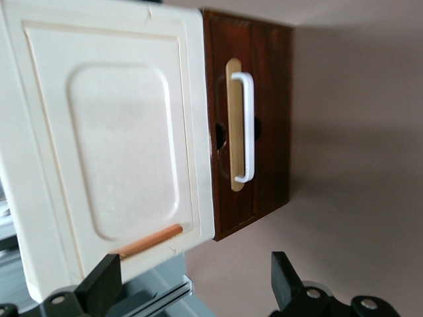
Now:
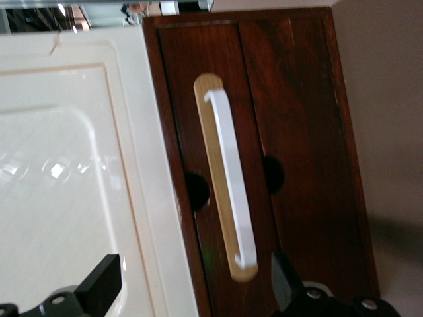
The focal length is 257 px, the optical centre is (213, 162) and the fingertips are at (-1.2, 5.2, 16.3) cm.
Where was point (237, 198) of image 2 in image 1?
[250, 144]
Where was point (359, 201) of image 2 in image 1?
[289, 148]
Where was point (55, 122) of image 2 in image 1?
[145, 78]
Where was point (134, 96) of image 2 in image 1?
[193, 66]
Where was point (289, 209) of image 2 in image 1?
[261, 150]
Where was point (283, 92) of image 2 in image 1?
[267, 78]
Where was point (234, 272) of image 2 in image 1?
[233, 185]
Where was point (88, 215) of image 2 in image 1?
[160, 149]
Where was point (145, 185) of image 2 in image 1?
[194, 130]
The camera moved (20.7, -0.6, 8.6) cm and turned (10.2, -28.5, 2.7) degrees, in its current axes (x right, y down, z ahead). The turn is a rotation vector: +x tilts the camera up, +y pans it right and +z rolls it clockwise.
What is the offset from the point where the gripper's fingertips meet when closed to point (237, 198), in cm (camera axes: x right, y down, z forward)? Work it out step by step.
Match in image 1: (250, 144)
Lens distortion: small
Corrected for the turn = (250, 144) rotated by (-10.2, 28.5, -2.7) degrees = (405, 186)
Parallax in x = 405 - 237 = 168 px
Pixels from centre = 405 - 213 = 192 px
Depth = (focal length * move right - pixels from centre * move ahead) / parallax = (257 * 20.7 - 192 * 8.6) / 168 = (5319.9 - 1651.2) / 168 = 3668.7 / 168 = 21.8 cm
Right of the camera = (x - centre x) * depth / focal length = (237 - 213) * 21.8 / 257 = 2.0 cm
Down from the camera = (y - centre y) * depth / focal length = (198 - 162) * 21.8 / 257 = 3.1 cm
From the fingertips = (right, down, depth) - fingertips = (2.0, 3.1, 21.8) - (-1.2, 5.2, 16.3) = (3.2, -2.1, 5.5) cm
Between the fingers? no
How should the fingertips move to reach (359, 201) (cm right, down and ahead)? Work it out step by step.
Match in image 1: (289, 148)
Lens distortion: small
Corrected for the turn = (289, 148) rotated by (-10.2, 28.5, -2.7) degrees = (471, 190)
Parallax in x = 471 - 359 = 112 px
Pixels from centre = 471 - 213 = 258 px
Depth = (focal length * move right - pixels from centre * move ahead) / parallax = (257 * 20.7 - 258 * 8.6) / 112 = (5319.9 - 2218.8) / 112 = 3101.1 / 112 = 27.7 cm
Right of the camera ~ 15.9 cm
Down from the camera ~ 4.2 cm
From the fingertips = (right, down, depth) - fingertips = (15.9, 4.2, 27.7) - (-1.2, 5.2, 16.3) = (17.1, -1.0, 11.4) cm
Between the fingers? no
